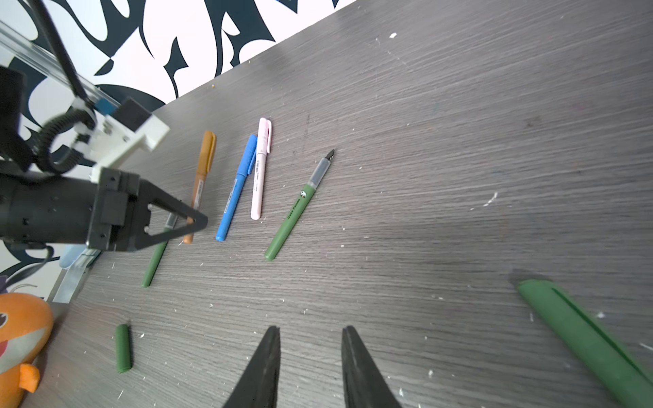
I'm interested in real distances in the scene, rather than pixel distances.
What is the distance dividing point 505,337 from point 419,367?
0.164ft

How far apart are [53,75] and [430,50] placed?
2.778 feet

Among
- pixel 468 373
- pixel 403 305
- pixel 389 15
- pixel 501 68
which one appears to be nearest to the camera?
pixel 468 373

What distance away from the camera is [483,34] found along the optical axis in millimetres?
209

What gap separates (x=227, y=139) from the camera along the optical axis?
1.221 ft

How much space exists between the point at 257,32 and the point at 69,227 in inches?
16.34

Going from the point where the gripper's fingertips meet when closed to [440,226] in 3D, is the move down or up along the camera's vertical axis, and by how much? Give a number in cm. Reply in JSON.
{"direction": "up", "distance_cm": 3.7}

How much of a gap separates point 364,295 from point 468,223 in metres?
0.088

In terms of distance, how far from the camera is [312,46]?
1.163 feet

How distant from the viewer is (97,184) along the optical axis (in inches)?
8.37

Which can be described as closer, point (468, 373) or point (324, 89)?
point (468, 373)

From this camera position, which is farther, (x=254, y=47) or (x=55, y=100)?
(x=55, y=100)

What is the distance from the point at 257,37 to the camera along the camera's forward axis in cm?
44.0

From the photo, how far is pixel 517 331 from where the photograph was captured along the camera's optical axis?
126mm

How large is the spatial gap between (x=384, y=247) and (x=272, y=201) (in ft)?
0.454

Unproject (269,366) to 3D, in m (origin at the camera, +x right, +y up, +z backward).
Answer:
(-0.015, -0.049, -0.074)

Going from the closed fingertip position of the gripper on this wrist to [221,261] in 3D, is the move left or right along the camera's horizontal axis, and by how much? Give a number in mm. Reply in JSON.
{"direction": "left", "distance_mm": 109}

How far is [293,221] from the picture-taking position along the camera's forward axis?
22.8 centimetres

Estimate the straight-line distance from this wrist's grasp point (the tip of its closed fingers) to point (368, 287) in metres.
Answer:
0.089

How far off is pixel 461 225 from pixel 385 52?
0.208 m

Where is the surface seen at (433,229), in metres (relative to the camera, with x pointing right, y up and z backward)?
(0.087, -0.016, -0.167)

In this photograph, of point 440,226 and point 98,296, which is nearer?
point 440,226

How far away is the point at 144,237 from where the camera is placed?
0.222 meters

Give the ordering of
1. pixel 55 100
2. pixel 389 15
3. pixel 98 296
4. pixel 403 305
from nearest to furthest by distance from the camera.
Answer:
1. pixel 403 305
2. pixel 389 15
3. pixel 98 296
4. pixel 55 100

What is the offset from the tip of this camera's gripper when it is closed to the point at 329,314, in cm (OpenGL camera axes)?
(1.1, -2.9, -8.6)

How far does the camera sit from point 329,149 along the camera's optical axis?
251mm

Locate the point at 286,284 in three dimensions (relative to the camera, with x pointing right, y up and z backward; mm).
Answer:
(-26, -68, -211)
